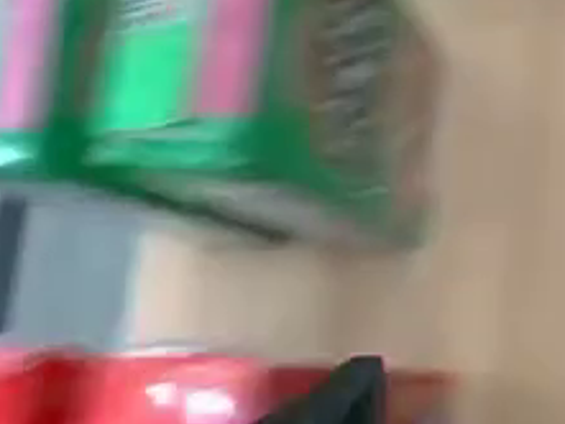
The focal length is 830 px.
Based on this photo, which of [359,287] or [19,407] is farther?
[359,287]

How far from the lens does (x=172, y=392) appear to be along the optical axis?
0.185 metres

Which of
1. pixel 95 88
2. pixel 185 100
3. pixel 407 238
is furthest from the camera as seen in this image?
pixel 407 238

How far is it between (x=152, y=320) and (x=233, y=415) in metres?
0.164

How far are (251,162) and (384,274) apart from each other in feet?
0.387

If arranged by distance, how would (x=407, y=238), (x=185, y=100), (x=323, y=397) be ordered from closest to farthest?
(x=323, y=397), (x=185, y=100), (x=407, y=238)

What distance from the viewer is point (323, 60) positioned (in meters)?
0.213

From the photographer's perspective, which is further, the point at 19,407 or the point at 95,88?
the point at 95,88

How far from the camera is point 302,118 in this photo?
0.674 feet

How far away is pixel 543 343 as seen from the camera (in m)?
0.262

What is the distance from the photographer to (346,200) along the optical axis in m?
0.232

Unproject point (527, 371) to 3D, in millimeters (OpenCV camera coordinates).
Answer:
(81, 53, 263)

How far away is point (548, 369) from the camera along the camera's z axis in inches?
10.22

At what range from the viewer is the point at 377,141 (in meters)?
0.246

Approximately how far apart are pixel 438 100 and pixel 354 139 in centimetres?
7.0

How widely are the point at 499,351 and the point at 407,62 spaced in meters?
0.100

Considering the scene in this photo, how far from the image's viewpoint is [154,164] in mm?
200

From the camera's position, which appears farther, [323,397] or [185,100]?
[185,100]

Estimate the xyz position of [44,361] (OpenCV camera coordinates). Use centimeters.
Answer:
(-5.3, 3.5, 20.8)

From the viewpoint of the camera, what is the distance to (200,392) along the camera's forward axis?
7.16 inches

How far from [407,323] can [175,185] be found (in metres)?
0.110

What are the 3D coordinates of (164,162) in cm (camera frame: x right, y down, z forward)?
(-2.5, -1.1, 19.8)
